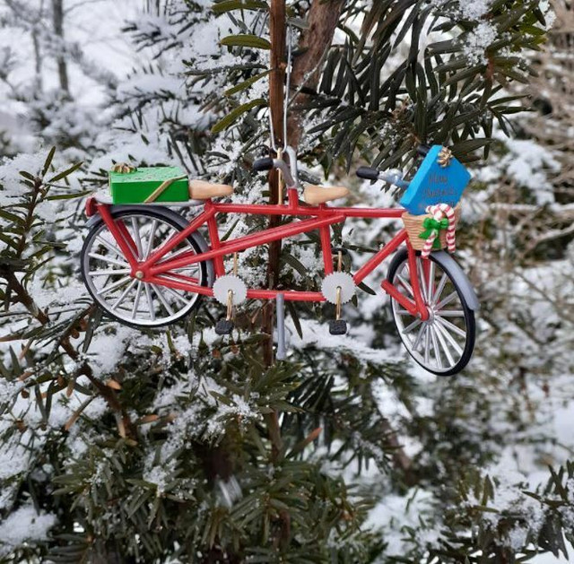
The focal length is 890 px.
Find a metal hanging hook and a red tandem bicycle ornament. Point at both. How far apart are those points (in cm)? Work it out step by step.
Metal hanging hook: at (284, 94), depth ≈ 34.8 cm
Red tandem bicycle ornament: at (192, 266), depth ≈ 35.9 cm
Difference in the image plane ≈ 7.7 cm
Depth difference = 35.9 − 34.8 = 1.1 cm
Total distance = √(difference in the image plane² + depth difference²) = √(7.7² + 1.1²) = 7.8 cm
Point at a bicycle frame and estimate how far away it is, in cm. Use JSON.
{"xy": [265, 236], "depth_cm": 33.7}
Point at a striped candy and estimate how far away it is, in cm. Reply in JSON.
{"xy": [450, 230], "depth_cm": 32.0}
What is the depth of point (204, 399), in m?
0.426
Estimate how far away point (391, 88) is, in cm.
35.4
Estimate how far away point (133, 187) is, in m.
0.325
